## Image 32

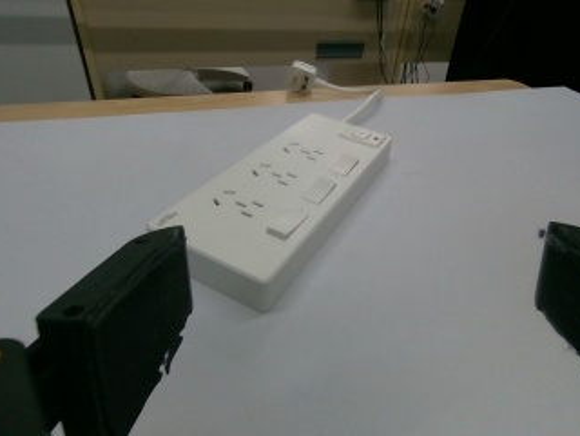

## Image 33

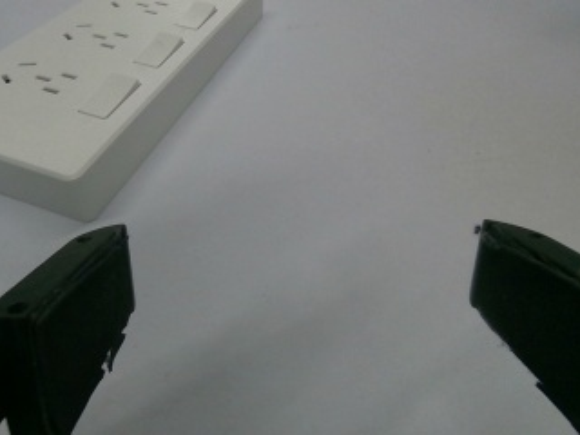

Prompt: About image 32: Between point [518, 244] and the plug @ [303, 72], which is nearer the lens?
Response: point [518, 244]

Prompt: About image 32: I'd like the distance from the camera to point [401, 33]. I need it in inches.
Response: 60.8 in

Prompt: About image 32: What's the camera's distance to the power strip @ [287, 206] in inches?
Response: 10.3 in

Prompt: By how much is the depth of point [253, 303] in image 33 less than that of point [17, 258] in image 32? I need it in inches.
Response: 4.2 in

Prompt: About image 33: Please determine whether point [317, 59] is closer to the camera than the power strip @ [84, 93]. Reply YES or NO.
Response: NO

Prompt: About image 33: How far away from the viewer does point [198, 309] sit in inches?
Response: 5.4 in

